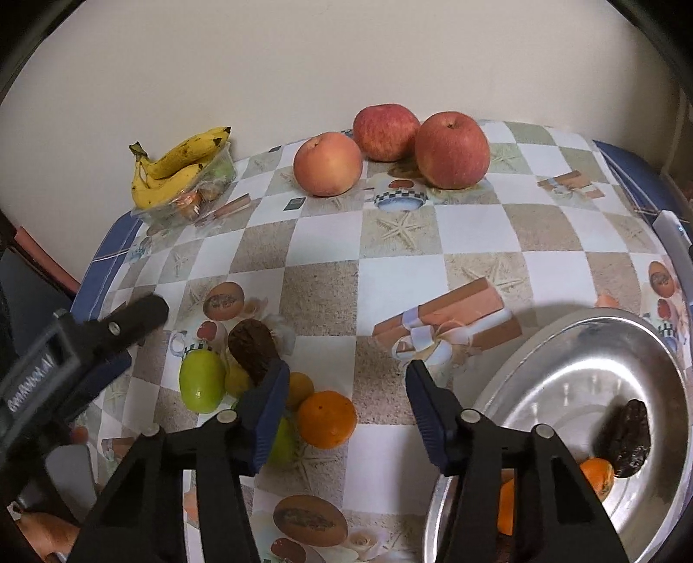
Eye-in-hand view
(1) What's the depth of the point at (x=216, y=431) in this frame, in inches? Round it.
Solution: approx. 3 inches
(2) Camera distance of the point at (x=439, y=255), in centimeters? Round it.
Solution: approx. 19 centimeters
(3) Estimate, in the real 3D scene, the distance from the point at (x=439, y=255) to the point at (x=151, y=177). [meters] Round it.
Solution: approx. 0.45 meters
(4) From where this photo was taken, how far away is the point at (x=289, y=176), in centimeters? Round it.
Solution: approx. 32 centimeters
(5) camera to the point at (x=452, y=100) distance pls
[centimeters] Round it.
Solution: approx. 27 centimeters
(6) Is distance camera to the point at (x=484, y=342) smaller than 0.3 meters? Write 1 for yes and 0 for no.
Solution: 1
